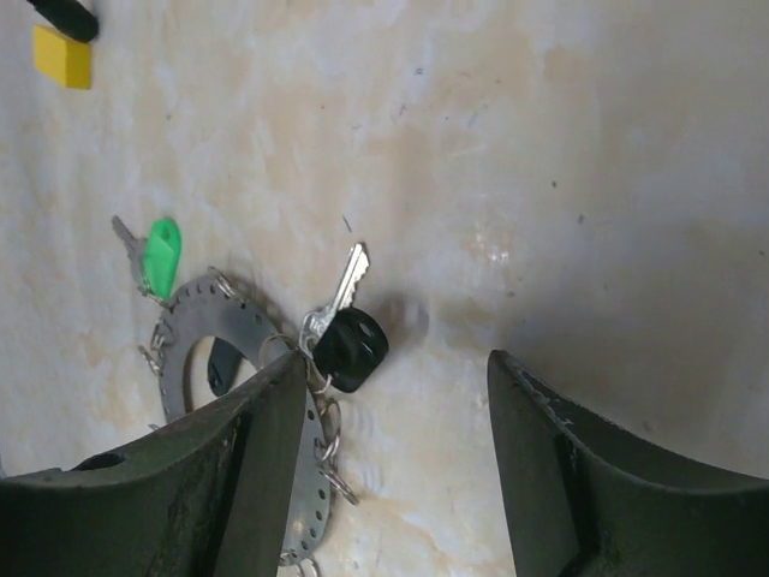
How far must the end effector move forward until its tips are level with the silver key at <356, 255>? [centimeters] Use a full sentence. Ignoring sideways offset, the silver key at <356, 255> is ahead of the fingertips along the gripper's axis by 4.6 centimetres.
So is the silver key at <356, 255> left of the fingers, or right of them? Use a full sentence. The side of the gripper that the silver key at <356, 255> is on is the left.
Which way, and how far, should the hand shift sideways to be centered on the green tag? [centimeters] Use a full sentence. In the left-right direction, the green tag is displaced from the claw by 12.6 centimetres left.
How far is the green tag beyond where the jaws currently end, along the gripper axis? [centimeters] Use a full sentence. Depth-wise, along the approach, the green tag lies in front of the fingers by 10.8 centimetres.
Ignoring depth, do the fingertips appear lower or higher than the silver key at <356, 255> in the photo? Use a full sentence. The fingertips are lower in the photo.
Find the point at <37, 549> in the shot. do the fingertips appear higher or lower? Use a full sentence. The fingertips are higher in the shot.
